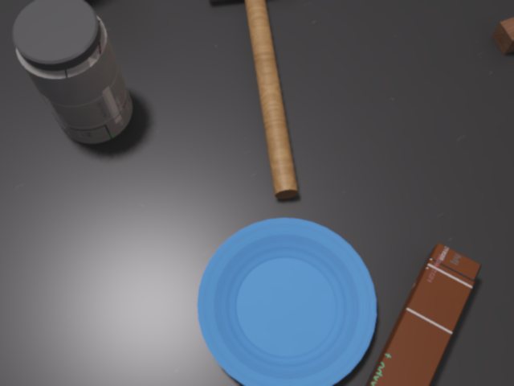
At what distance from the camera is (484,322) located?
58.0cm

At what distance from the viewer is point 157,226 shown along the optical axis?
617mm

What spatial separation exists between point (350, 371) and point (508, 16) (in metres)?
0.476

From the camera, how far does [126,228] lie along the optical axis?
61.6 cm

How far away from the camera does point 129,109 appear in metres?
0.652

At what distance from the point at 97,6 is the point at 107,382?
44.5 centimetres

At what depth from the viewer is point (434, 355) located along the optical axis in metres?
0.534

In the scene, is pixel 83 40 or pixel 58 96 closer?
pixel 83 40

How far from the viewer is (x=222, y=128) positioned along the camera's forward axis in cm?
66.2

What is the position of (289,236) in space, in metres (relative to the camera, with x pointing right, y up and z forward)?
(0.033, -0.044, 0.599)

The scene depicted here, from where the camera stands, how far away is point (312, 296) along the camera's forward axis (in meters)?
0.585

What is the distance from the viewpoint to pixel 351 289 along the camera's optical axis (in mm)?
579

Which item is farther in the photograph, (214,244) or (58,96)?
(214,244)

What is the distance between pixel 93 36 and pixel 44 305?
10.43 inches

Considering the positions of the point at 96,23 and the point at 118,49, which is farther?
the point at 118,49

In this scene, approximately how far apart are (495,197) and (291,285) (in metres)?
0.240

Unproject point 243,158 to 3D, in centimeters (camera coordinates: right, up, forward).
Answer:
(-1.5, 3.7, 64.8)
